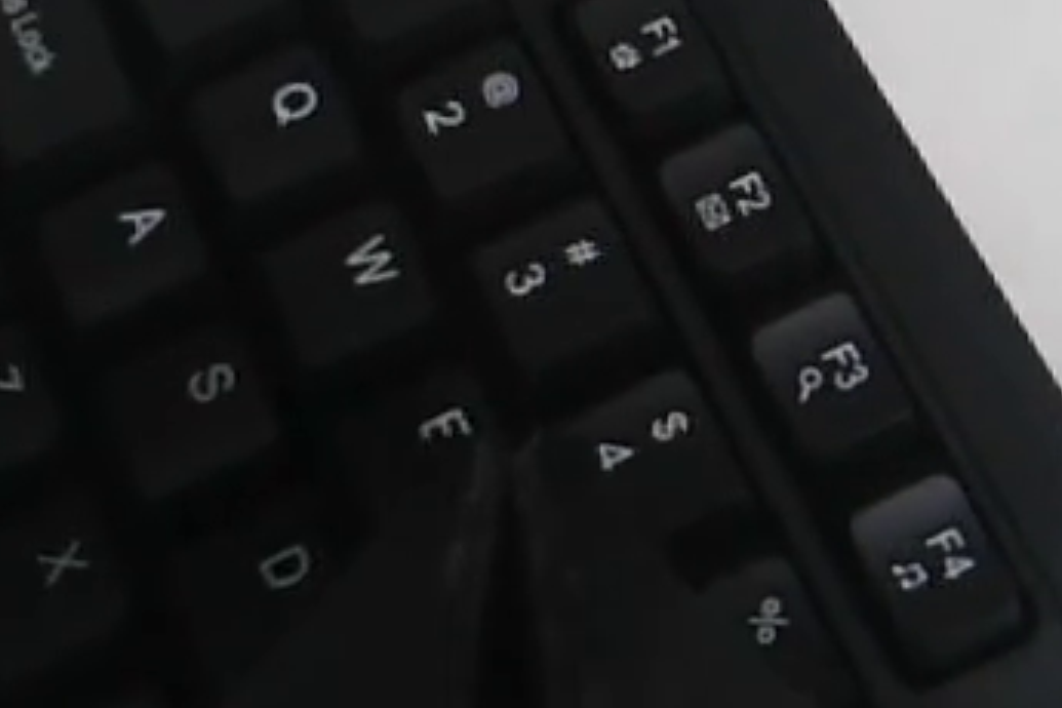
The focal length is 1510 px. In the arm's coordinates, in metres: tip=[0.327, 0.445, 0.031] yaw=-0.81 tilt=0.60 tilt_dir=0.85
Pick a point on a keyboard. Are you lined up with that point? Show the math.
Keyboard: pixel (16, 281)
Going straight down, the gripper lands at: (509, 623)
Offset right in the picture ≈ -0.050 m
Offset up in the picture ≈ 0.032 m
Picture right, in the arm's axes = (cos(yaw), sin(yaw)) = (cos(-0.81), sin(-0.81)) = (0.689, -0.724)
Picture up, in the arm's axes = (-sin(yaw), cos(yaw)) = (0.724, 0.689)
Move = offset right × picture right + offset up × picture up = -0.050 × (0.689, -0.724) + 0.032 × (0.724, 0.689) = (-0.011, 0.058) m
Target = tip + move = (0.327, 0.445) + (-0.011, 0.058) = (0.316, 0.503) m
Length of the move = √((-0.011)² + 0.058²) = 0.059 m
Lined up (within 0.02 m)? 0.059 ≥ 0.02, so no
